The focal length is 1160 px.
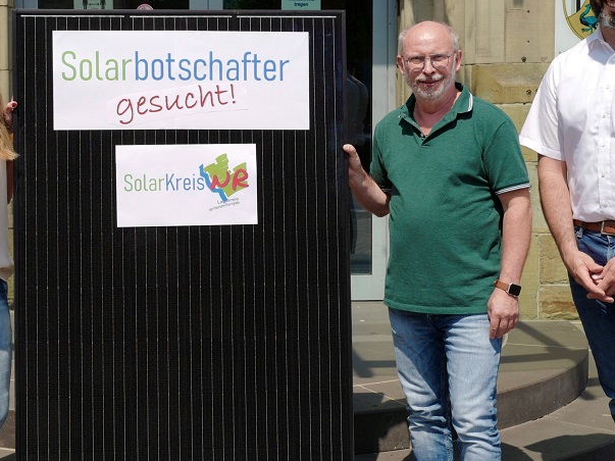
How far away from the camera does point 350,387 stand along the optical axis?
13.3 ft

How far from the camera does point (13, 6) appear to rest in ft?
24.2

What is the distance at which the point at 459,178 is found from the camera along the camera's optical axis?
156 inches

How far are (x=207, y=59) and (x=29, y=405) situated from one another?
4.31ft

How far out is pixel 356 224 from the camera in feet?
25.3

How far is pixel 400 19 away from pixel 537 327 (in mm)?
2164

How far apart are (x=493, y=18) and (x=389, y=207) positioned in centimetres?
333

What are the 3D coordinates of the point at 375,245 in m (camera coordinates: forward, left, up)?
(7.77, -0.45, -0.10)

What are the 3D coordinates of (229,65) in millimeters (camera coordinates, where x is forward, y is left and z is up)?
(3918, 262, 556)

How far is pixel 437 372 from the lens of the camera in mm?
4120

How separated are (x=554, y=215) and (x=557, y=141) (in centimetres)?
25

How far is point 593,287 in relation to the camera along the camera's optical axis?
3793mm

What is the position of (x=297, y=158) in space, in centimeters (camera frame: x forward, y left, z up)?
(398, 4, 25)

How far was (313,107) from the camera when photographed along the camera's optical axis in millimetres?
3976

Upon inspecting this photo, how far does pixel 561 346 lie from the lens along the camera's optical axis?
252 inches

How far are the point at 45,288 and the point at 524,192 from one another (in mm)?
1643

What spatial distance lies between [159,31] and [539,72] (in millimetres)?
3858

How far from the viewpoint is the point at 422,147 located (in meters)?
4.02
